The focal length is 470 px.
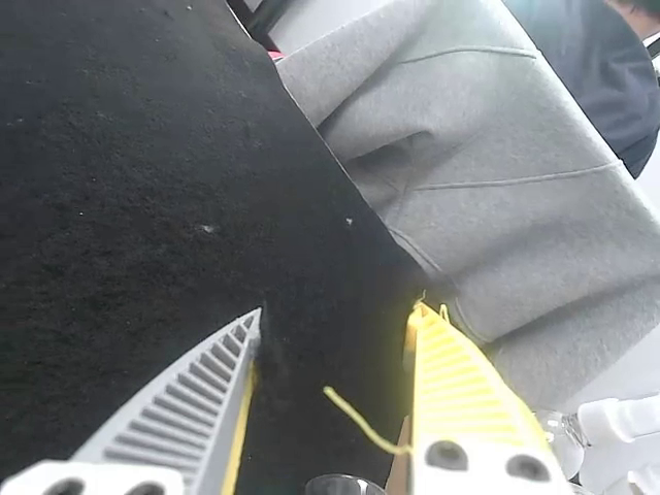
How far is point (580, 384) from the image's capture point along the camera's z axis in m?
0.576

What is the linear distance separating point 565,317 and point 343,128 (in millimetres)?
379

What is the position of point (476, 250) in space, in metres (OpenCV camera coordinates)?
(0.202, 0.009, 0.597)

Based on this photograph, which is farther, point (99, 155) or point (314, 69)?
point (314, 69)

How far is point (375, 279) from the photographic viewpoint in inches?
15.53

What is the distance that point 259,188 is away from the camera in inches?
13.53

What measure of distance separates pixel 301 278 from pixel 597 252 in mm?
403

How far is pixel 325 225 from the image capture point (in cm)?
38.2

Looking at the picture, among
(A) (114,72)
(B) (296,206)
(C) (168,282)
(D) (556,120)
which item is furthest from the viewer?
(D) (556,120)

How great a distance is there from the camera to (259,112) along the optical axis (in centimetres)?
40.4

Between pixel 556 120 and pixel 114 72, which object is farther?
pixel 556 120

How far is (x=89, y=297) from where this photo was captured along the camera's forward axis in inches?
8.16

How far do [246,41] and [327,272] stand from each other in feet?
0.843

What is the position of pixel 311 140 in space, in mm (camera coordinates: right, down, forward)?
(-6, -98, 446)

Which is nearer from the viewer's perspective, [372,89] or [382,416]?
[382,416]

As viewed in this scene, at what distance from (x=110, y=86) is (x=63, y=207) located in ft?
0.344

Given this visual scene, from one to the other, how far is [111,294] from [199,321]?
0.151 ft

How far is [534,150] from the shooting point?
1.721 feet

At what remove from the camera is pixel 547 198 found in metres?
0.541

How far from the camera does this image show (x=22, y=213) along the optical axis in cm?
20.5

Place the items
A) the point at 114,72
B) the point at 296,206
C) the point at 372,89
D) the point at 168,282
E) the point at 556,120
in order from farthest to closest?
the point at 372,89 > the point at 556,120 > the point at 296,206 > the point at 114,72 > the point at 168,282

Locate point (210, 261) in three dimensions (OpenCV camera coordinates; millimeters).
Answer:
(-62, 11, 270)

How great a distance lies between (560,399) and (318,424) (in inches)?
17.65
